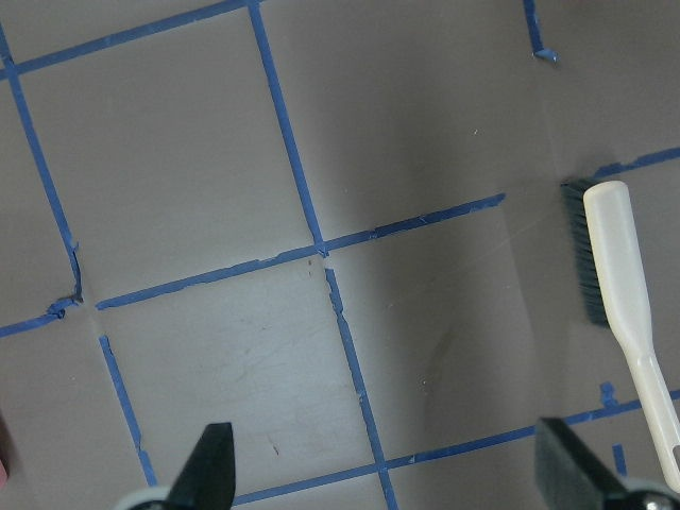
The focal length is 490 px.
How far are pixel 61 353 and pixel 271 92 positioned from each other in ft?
1.114

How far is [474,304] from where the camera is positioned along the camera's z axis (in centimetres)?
48.9

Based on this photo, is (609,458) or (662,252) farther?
(609,458)

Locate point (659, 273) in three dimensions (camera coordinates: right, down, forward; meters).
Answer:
(0.309, 0.016, 0.480)

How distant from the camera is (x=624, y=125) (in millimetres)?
461

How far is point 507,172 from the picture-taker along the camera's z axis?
470 mm

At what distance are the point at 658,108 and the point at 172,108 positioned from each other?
457 millimetres

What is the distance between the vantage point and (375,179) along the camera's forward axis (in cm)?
47.4

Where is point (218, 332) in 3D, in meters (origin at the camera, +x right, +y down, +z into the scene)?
(-0.126, 0.076, 0.499)

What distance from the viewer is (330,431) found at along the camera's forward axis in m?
0.511

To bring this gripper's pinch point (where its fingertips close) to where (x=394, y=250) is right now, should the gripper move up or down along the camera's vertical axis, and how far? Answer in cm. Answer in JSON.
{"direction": "up", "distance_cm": 6.4}

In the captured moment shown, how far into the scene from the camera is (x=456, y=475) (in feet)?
1.690

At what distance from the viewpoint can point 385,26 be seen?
454mm

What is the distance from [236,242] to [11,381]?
281 mm

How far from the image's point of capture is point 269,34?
0.458 m

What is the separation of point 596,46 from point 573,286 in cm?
22.5

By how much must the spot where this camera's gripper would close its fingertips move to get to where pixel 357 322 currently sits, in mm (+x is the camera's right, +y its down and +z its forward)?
(2, 8, 334)

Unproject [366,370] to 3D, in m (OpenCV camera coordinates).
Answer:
(0.023, 0.115, 0.501)

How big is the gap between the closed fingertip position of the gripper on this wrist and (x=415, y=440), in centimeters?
38.0

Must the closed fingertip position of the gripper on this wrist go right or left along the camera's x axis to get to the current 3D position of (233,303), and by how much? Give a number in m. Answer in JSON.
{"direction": "left", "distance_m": 0.122}

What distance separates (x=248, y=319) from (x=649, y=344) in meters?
0.372

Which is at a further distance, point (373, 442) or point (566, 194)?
point (373, 442)

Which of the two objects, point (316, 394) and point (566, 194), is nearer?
point (566, 194)

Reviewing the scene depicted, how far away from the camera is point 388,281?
1.599 feet

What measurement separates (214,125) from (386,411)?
1.089 feet
